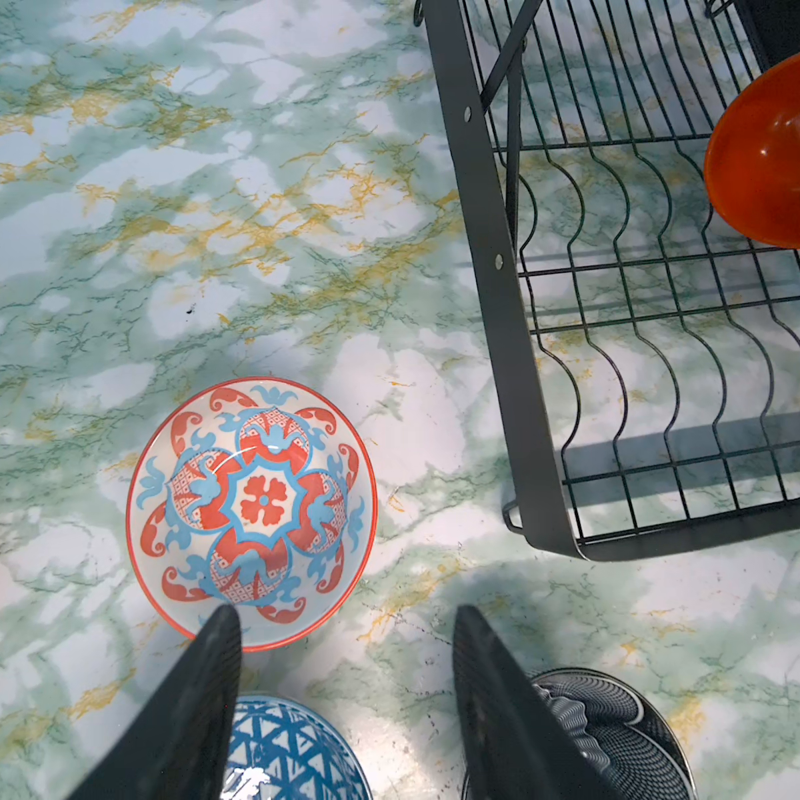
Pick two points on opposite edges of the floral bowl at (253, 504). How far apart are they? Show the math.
True size ≈ 12.3 cm
Edges: (132, 482), (371, 542)
Size in the image = √((371 − 132)² + (542 − 482)²) = 246 px
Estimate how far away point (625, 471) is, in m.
0.290
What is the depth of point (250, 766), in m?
0.193
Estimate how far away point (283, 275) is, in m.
0.310
